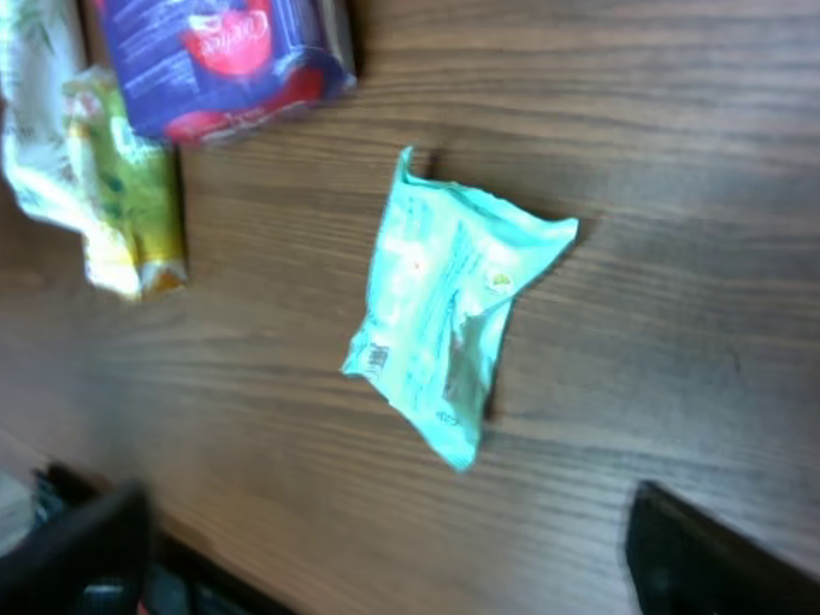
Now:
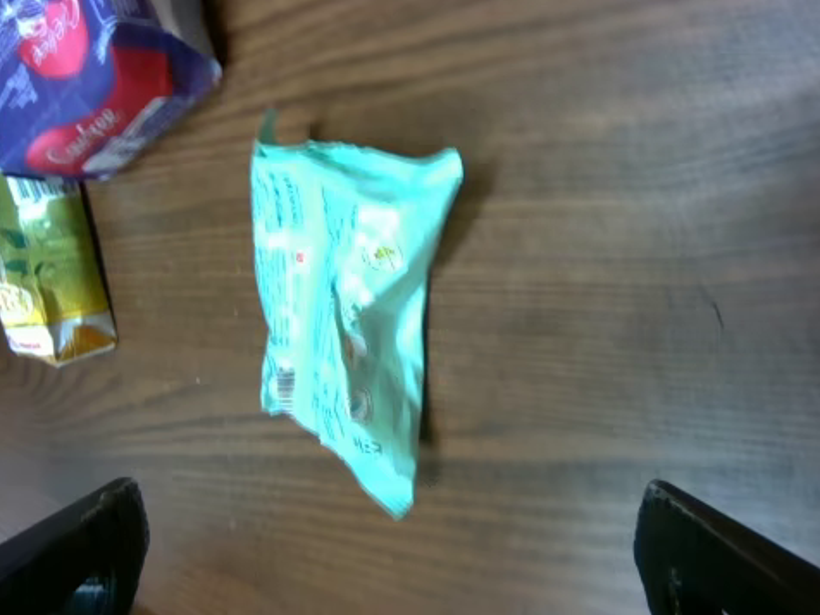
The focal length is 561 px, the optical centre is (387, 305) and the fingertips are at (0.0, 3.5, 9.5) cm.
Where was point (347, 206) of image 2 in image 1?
[478, 241]
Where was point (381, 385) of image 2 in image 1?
[465, 373]
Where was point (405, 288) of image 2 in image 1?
[502, 304]
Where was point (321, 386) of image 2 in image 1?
[418, 368]
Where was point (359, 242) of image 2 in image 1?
[482, 269]
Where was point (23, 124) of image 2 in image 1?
[172, 101]
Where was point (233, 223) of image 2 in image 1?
[337, 211]
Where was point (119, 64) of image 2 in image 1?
[292, 81]
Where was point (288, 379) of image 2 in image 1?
[379, 354]
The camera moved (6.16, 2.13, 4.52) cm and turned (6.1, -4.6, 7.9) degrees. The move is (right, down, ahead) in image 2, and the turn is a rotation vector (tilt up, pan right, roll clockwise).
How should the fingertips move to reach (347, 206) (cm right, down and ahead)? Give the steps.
Same point in image 1: (478, 241)
Lens distortion: small
Without the rotation = (478, 241) rotated by (-6.1, 4.6, -7.9) degrees = (518, 285)
Disparity in x = 518 - 347 = 171 px
Pixels from centre = 518 - 387 = 131 px
Depth = (focal length * move right - pixels from centre * move ahead) / disparity = (561 * 6.16 - 131 * 4.52) / 171 = (3455.76 - 592.12) / 171 = 2863.64 / 171 = 16.7 cm
Right of the camera = (x - centre x) * depth / focal length = (347 - 387) * 16.7 / 561 = -1.2 cm
Down from the camera = (y - centre y) * depth / focal length = (206 - 305) * 16.7 / 561 = -2.9 cm
From the fingertips = (right, down, depth) - fingertips = (-1.2, -2.9, 16.7) - (0.0, 3.5, 9.5) = (-1.2, -6.4, 7.2) cm
Would closing now pinch that exact spot? no
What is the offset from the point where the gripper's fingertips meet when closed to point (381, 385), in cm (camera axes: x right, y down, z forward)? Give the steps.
Same point in image 1: (465, 373)
Lens distortion: small
Without the rotation = (465, 373) rotated by (-6.1, 4.6, -7.9) degrees = (526, 421)
Disparity in x = 526 - 381 = 145 px
Pixels from centre = 526 - 387 = 139 px
Depth = (focal length * move right - pixels from centre * move ahead) / disparity = (561 * 6.16 - 139 * 4.52) / 145 = (3455.76 - 628.28) / 145 = 2827.48 / 145 = 19.5 cm
Right of the camera = (x - centre x) * depth / focal length = (381 - 387) * 19.5 / 561 = -0.2 cm
Down from the camera = (y - centre y) * depth / focal length = (385 - 305) * 19.5 / 561 = 2.8 cm
From the fingertips = (right, down, depth) - fingertips = (-0.2, 2.8, 19.5) - (0.0, 3.5, 9.5) = (-0.2, -0.7, 10.0) cm
Would closing now pinch that exact spot? no
